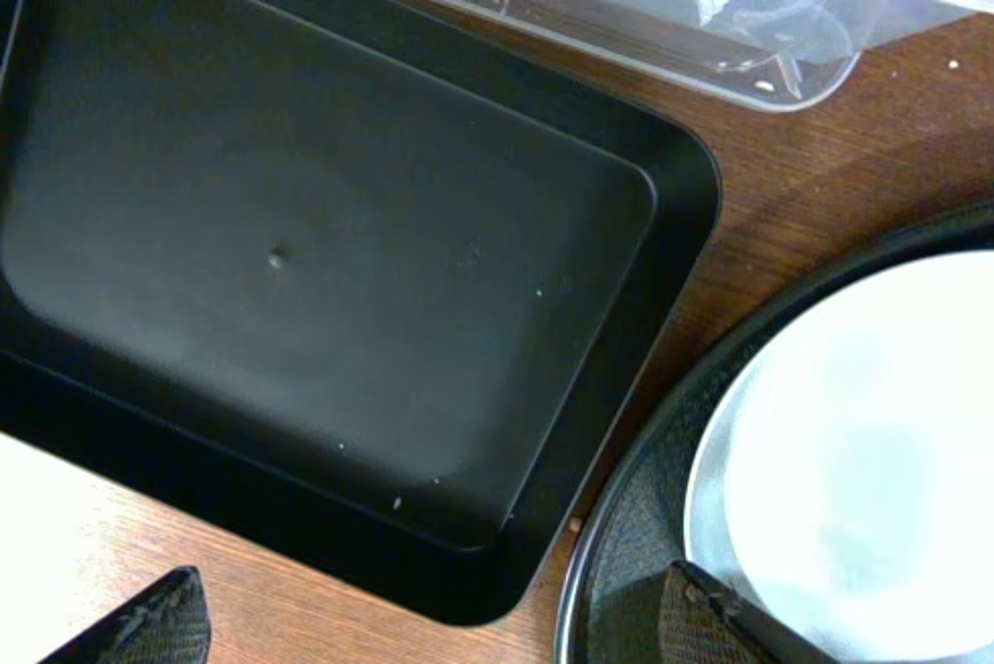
[INFO] gripper tip distance to the black tray @ 272,250: 0.191 m.
